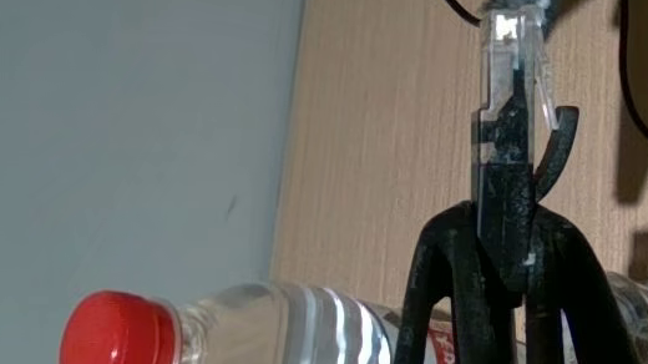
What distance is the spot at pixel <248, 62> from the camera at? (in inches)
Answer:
Approximately 22.7 in.
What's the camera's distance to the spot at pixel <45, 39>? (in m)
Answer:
I'd say 0.483 m.
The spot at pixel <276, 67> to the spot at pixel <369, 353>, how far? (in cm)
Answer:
Estimated: 35.6 cm.
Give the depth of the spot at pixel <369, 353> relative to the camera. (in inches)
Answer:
10.5 in or so.
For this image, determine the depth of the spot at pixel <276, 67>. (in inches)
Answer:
Its depth is about 23.3 in.
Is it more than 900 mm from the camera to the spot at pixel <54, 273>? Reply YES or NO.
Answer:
NO.
